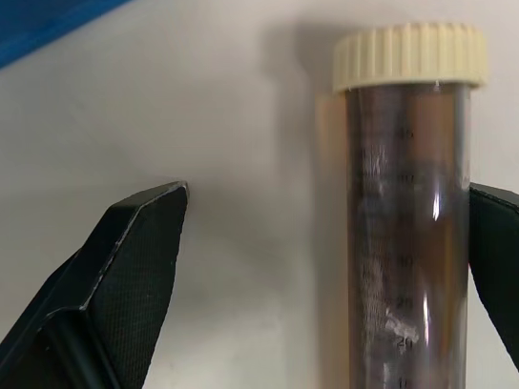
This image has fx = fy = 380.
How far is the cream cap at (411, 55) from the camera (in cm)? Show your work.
Physical span ≈ 3.2 cm
Edge pixels: (335, 58), (485, 53)
Span in pixels = √((485 − 335)² + (58 − 53)²) = 150 px
Distance from the camera = focal length × physical span / span in pixels = 380 × 3.2 / 150 = 8.1 cm
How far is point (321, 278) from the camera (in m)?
0.11
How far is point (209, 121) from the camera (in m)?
0.11
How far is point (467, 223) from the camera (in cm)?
8.4
